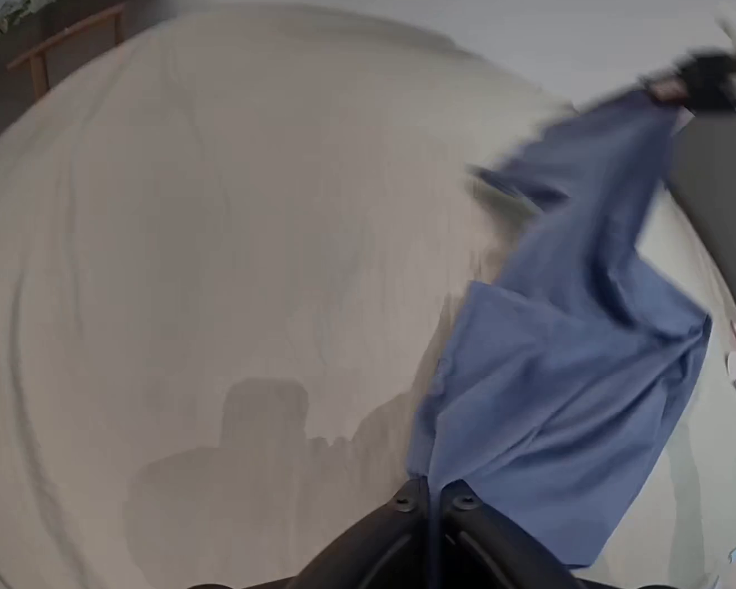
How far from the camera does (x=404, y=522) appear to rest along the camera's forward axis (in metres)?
0.072

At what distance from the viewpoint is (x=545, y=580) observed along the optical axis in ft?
0.128

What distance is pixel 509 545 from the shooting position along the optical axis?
0.054 m

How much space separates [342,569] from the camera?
52mm

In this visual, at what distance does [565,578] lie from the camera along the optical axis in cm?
3.8

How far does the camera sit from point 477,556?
56 mm

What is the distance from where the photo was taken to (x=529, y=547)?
52 mm

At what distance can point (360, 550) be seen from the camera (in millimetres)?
60

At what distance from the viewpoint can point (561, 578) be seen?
0.126 ft
